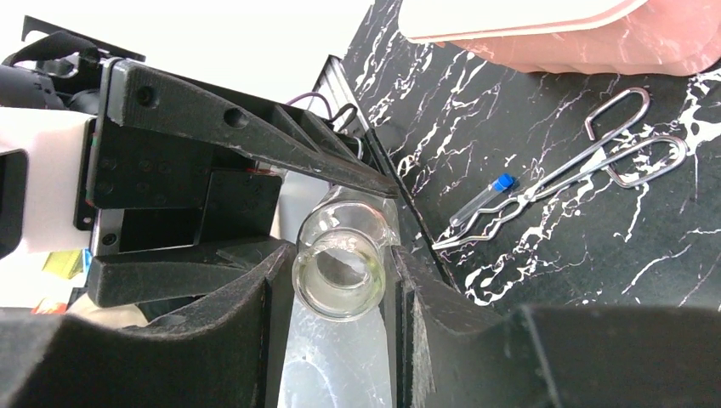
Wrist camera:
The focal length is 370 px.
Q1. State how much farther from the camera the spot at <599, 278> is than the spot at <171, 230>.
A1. approx. 98 mm

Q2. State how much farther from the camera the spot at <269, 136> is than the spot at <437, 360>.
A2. approx. 98 mm

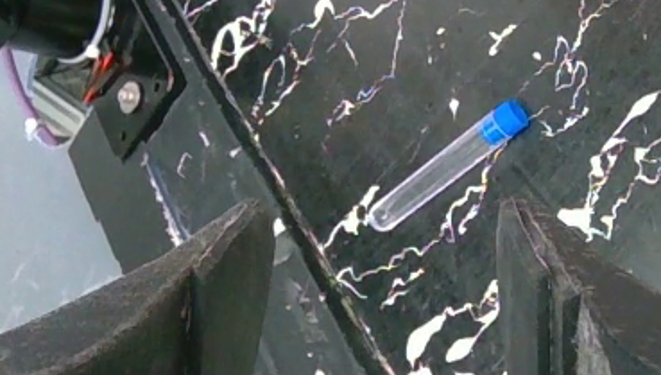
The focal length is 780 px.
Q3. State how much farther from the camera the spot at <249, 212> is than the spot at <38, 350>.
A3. approx. 55 mm

